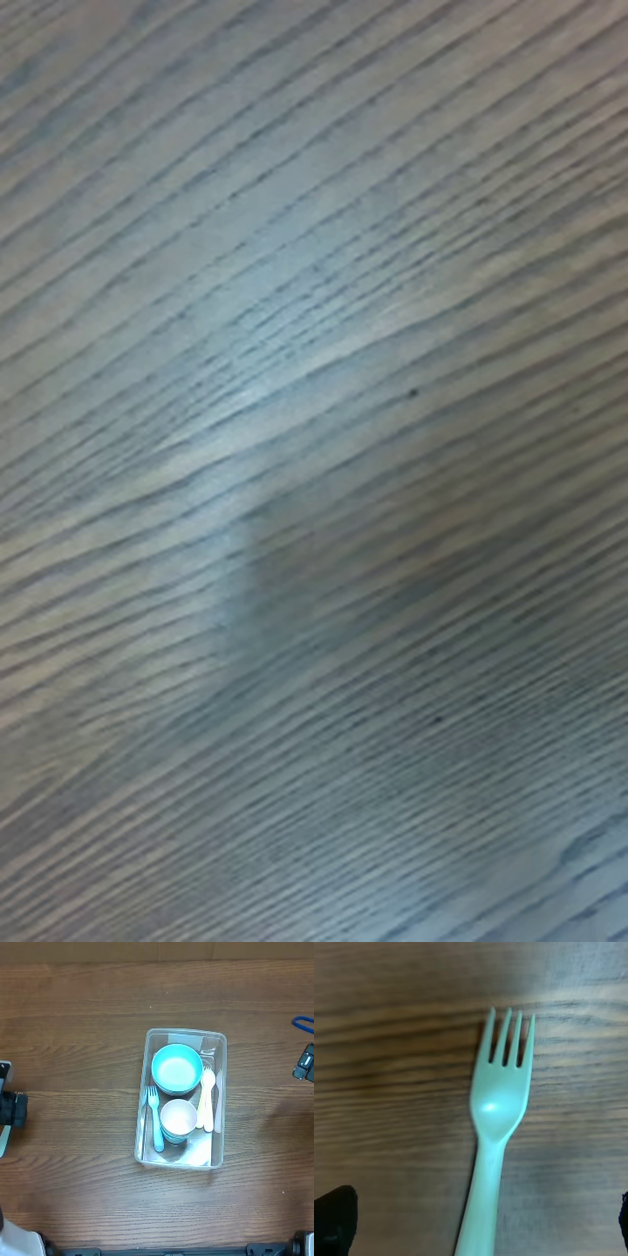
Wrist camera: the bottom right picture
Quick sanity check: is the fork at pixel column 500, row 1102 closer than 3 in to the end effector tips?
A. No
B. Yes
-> B.
